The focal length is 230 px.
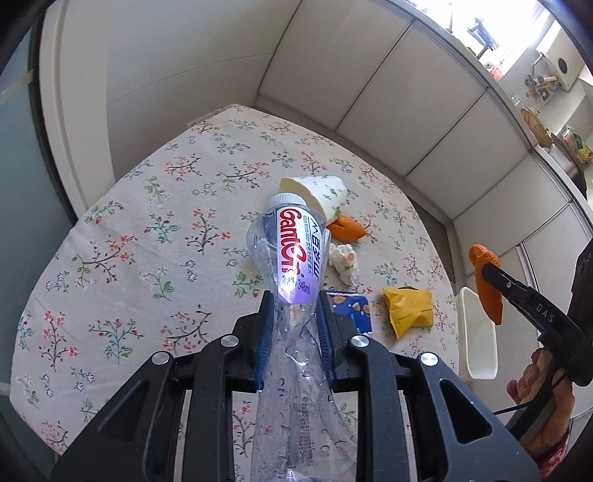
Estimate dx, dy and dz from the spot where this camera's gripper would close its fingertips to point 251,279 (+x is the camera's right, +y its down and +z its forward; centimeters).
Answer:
(-4.8, 0.5, 10.9)

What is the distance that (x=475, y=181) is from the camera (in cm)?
84.7

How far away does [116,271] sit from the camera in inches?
6.92

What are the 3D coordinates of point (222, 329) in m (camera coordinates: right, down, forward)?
(-0.070, 0.083, 0.199)

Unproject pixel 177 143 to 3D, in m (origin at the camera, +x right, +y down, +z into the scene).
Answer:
(-0.183, -0.152, 0.294)

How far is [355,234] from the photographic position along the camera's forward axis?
32.0 cm

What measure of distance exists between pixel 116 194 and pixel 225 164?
159mm

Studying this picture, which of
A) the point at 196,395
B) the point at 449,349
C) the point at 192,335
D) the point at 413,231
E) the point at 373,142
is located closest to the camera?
the point at 196,395

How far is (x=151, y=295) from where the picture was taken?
0.18 metres

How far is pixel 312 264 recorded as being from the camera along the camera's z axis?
11.9 cm

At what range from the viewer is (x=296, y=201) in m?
0.14

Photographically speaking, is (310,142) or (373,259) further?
(310,142)

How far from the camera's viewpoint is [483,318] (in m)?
0.47

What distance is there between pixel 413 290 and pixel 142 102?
1.972 feet

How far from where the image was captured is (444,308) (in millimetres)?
356

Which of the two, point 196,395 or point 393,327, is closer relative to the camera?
point 196,395

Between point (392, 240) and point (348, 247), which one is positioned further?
point (392, 240)

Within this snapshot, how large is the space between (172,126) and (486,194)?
4.421 ft

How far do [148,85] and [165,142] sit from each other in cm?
20.1

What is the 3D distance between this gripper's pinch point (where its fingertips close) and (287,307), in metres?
0.03

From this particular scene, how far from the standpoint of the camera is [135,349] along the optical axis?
151 mm

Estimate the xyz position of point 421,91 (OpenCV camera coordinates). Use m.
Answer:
(0.498, -0.599, 0.659)

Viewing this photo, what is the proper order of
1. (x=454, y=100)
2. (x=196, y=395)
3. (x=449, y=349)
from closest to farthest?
(x=196, y=395) → (x=449, y=349) → (x=454, y=100)

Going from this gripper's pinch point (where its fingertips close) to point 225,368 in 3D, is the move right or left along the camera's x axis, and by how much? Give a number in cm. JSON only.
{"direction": "left", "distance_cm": 2.2}

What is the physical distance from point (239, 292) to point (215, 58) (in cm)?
59.1

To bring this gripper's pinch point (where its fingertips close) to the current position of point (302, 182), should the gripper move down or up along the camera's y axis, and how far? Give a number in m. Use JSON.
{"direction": "up", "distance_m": 0.109}

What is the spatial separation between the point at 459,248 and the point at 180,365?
123.8 centimetres
